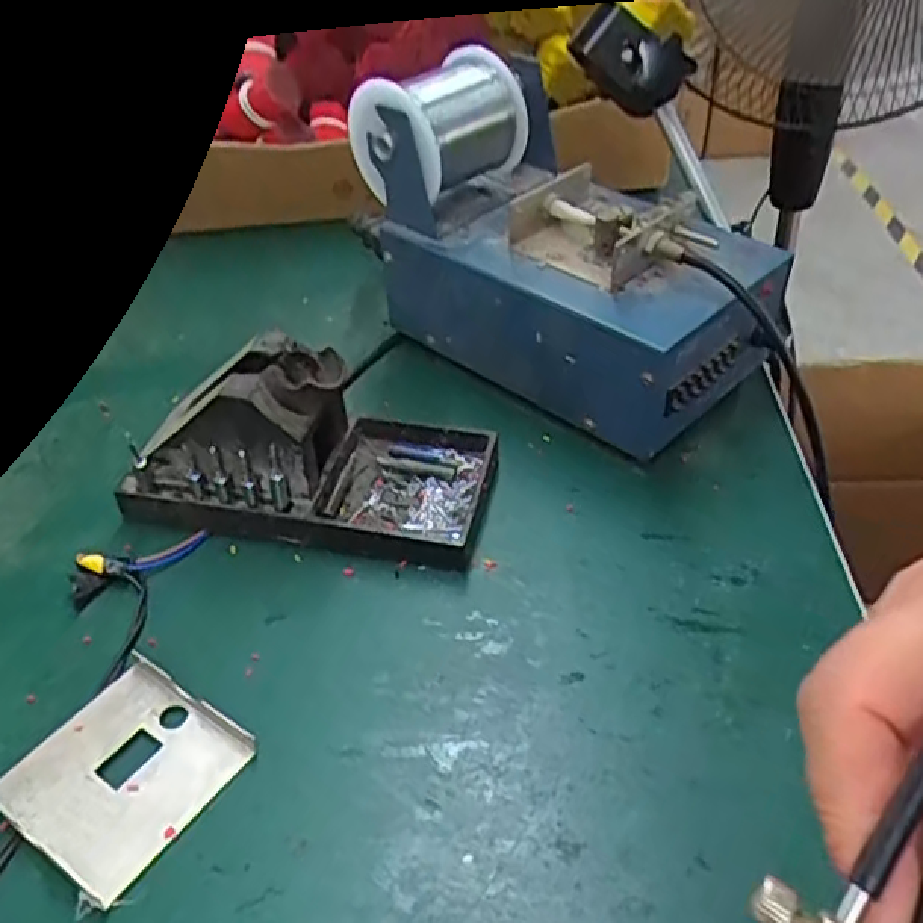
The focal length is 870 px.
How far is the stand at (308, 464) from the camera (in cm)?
38.9
